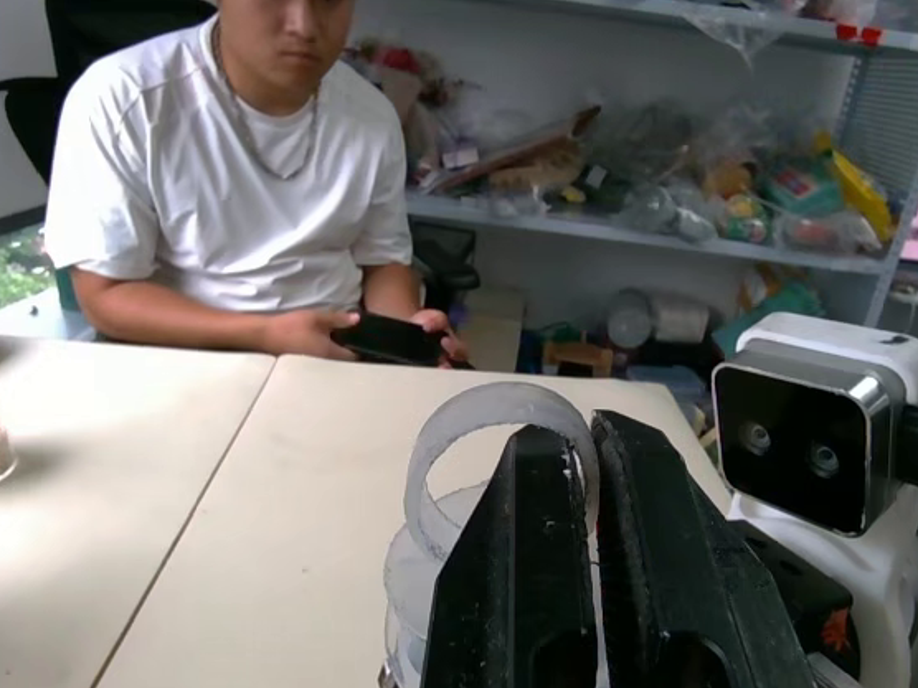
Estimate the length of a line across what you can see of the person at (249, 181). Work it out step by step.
Actual size ≈ 49.9 cm
Edges: (44, 230), (402, 146)
Size in pixels = √((402 - 44)² + (230 - 146)²) = 368 px
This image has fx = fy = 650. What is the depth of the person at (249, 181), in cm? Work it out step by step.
Distance = focal length × actual size / size in pixels = 650 × 49.9 / 368 = 88.1 cm
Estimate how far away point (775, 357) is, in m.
0.157
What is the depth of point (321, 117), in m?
0.895
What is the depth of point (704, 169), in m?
1.569
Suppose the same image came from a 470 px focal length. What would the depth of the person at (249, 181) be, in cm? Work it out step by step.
Distance = focal length × actual size / size in pixels = 470 × 49.9 / 368 = 63.7 cm
